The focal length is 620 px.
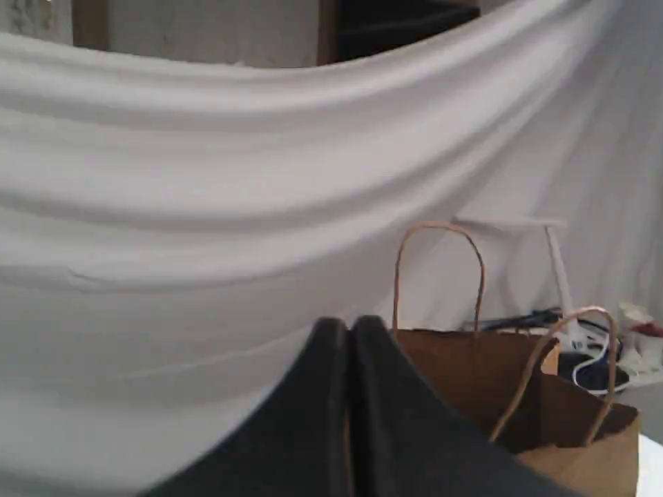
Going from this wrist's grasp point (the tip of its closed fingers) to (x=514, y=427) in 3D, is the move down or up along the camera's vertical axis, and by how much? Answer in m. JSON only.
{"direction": "down", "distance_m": 0.116}

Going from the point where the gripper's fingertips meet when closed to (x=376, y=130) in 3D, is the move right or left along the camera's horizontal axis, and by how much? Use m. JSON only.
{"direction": "right", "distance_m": 0.096}

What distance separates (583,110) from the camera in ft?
5.70

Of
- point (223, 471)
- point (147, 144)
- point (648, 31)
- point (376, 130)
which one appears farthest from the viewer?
point (648, 31)

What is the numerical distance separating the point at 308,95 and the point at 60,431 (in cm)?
79.3

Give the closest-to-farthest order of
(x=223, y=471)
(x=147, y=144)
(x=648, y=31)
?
(x=223, y=471)
(x=147, y=144)
(x=648, y=31)

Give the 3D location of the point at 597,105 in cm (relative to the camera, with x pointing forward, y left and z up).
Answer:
(176.4, -76.3, 41.2)

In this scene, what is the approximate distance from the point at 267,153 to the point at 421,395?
1.18 metres

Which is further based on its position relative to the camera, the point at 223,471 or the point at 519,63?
the point at 519,63

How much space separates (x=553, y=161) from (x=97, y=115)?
3.936 feet

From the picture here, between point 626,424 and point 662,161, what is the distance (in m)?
1.77

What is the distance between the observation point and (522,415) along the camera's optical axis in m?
0.48

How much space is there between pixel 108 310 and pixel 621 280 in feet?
5.02

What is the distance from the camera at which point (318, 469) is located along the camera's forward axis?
0.220ft

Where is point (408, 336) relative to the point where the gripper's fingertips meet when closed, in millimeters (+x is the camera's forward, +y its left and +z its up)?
(405, -61, -52)

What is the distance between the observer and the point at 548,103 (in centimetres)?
165.6

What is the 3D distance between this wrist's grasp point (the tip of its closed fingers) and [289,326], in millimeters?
1273

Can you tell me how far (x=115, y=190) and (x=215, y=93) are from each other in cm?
25.9

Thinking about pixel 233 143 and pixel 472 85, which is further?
pixel 472 85

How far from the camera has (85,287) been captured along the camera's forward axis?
1.12 m

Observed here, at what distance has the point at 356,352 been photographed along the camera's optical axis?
0.352ft

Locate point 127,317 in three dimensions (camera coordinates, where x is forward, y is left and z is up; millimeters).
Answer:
(1178, 379, -127)

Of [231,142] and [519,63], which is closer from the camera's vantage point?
[231,142]

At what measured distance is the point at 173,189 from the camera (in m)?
1.16

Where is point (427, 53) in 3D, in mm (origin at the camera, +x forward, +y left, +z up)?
(1418, -223, 452)

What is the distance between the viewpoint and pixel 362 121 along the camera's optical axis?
133.5cm

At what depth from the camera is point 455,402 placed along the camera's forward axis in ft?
1.74
